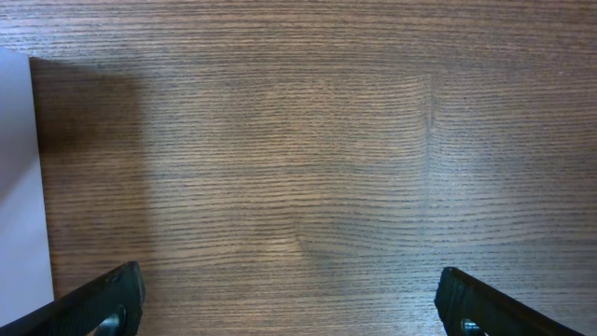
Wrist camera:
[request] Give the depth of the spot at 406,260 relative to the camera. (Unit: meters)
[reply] 0.177 m, roughly.
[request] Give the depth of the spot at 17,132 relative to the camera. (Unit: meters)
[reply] 0.149 m, roughly.
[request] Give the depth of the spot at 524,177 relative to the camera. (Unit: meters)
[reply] 0.178 m, roughly.
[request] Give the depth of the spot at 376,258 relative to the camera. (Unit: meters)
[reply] 0.176 m, roughly.
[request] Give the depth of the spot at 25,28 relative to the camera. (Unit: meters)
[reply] 0.158 m, roughly.
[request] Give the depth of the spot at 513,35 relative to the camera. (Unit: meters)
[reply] 0.172 m, roughly.
